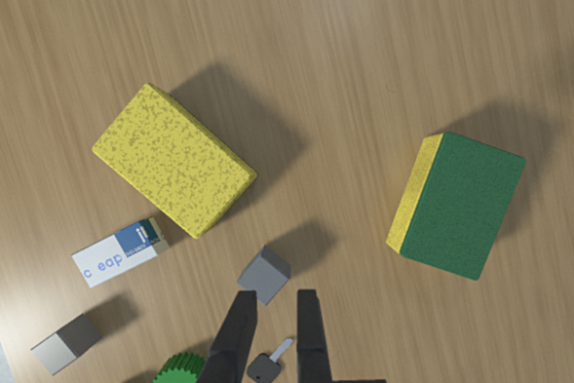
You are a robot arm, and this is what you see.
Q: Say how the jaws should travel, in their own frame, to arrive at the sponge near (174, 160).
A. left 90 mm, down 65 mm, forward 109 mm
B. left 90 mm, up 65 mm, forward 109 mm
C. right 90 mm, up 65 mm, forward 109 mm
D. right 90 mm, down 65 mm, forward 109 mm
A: B. left 90 mm, up 65 mm, forward 109 mm
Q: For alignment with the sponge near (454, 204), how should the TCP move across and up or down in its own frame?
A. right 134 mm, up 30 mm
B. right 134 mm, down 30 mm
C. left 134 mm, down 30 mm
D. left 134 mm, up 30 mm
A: A. right 134 mm, up 30 mm
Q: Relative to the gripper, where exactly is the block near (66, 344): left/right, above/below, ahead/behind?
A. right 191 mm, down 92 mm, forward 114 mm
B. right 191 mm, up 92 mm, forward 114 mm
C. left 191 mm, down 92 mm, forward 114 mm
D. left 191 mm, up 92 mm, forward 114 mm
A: C. left 191 mm, down 92 mm, forward 114 mm
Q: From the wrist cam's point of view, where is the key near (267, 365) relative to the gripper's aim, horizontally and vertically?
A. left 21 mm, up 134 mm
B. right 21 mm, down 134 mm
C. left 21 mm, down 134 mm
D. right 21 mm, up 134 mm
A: C. left 21 mm, down 134 mm
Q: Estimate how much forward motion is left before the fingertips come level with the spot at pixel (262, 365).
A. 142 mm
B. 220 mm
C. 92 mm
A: A. 142 mm
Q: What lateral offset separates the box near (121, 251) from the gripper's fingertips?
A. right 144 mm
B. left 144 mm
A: B. left 144 mm
